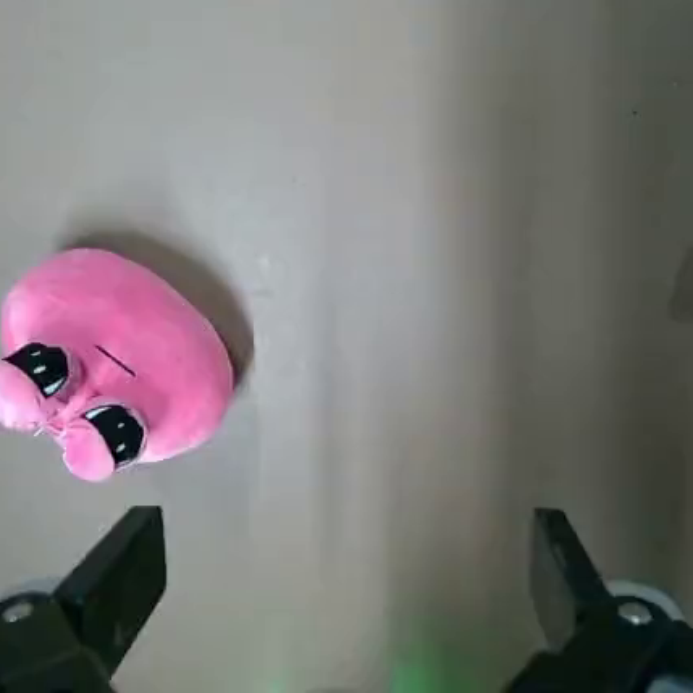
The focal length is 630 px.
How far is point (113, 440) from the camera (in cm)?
41.9
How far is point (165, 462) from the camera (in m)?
0.628
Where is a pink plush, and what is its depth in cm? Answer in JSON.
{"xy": [115, 369], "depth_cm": 45.2}
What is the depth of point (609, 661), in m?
0.085
